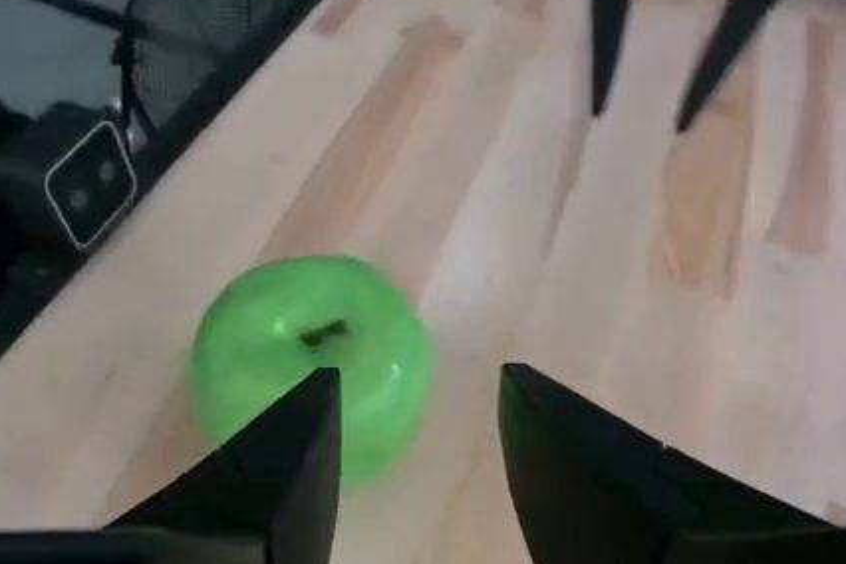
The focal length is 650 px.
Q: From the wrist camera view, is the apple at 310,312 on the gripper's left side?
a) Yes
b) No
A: a
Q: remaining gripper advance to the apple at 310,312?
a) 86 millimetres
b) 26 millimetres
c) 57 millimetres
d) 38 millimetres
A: a
